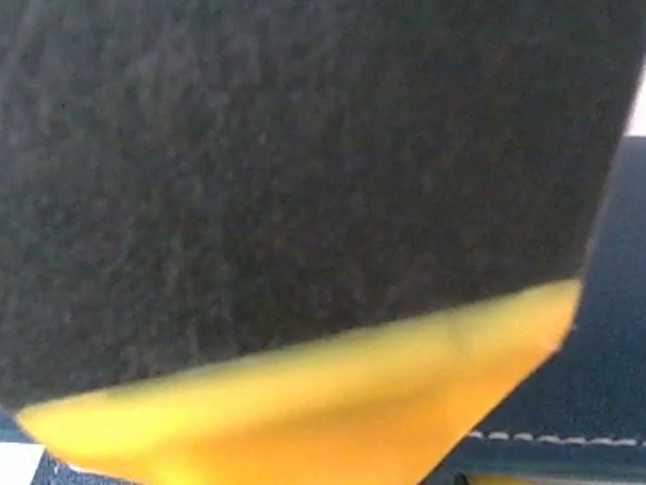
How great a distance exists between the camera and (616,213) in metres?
0.11

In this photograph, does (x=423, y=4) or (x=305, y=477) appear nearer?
(x=423, y=4)

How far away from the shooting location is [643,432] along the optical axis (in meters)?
0.08

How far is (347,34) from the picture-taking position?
0.04 metres

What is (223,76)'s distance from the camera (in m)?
0.04

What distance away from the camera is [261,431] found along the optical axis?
0.05 metres

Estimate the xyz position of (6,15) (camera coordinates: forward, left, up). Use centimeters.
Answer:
(3.3, 1.5, 1.0)

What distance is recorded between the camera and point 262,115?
36 mm

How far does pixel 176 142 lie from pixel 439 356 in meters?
0.02

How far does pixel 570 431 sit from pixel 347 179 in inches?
2.20

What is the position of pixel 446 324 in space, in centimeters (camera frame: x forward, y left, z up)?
(4.4, -0.8, -0.5)

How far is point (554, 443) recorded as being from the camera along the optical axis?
0.260ft

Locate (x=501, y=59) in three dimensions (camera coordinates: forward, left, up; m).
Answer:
(0.036, -0.009, 0.010)

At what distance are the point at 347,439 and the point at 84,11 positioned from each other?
34 millimetres

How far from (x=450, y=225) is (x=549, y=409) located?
0.166ft

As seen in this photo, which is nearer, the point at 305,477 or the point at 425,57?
the point at 425,57

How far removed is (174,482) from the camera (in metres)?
0.05

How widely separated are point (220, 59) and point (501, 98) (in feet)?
0.05

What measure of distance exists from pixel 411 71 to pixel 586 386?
0.06 meters

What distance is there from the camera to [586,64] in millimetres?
37
